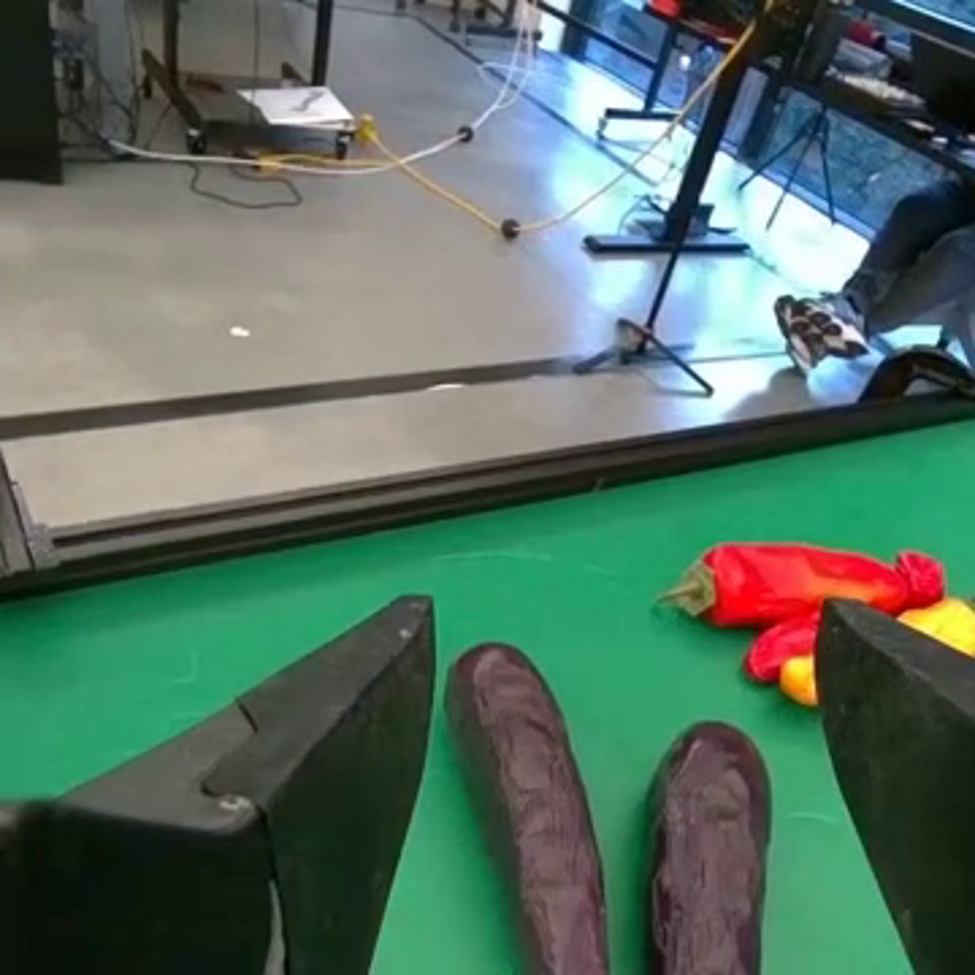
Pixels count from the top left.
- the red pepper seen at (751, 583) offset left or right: 91 mm right
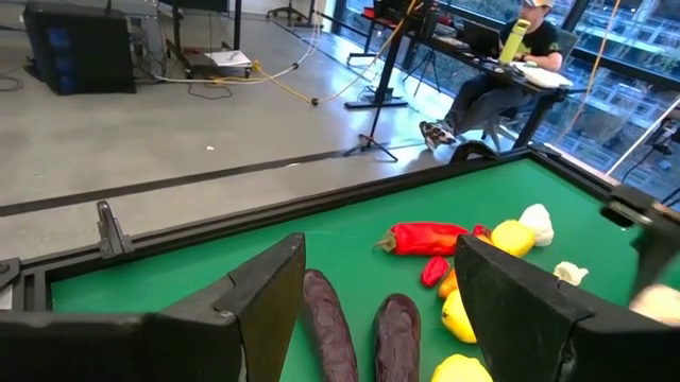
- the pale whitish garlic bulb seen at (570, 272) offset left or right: 259 mm right
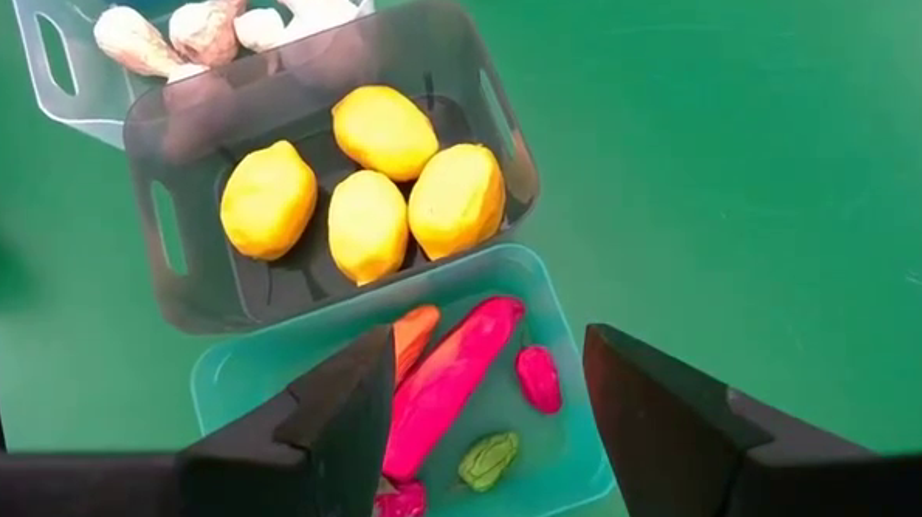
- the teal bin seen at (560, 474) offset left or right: 55 mm right
